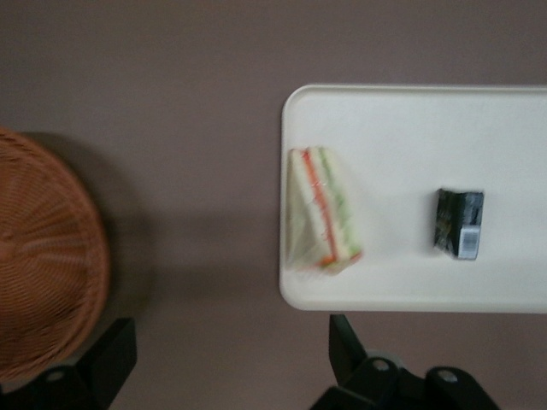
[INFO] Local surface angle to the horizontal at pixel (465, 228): 1°
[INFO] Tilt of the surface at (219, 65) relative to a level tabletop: 0°
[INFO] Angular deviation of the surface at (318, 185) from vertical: 83°
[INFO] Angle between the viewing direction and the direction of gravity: 7°
